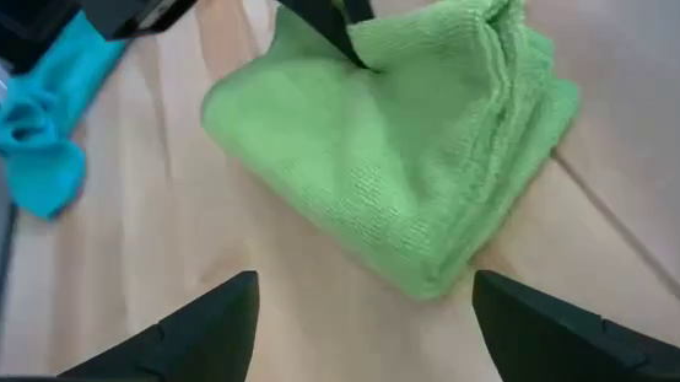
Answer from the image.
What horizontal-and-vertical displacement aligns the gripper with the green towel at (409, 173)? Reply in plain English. You'd go 1.7 centimeters right and 1.8 centimeters up.
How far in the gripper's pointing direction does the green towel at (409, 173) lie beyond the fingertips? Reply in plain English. About 5.8 centimeters.
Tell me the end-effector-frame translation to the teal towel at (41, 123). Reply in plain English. I'd say 27.8 centimeters left, 1.2 centimeters up and 26.5 centimeters forward.
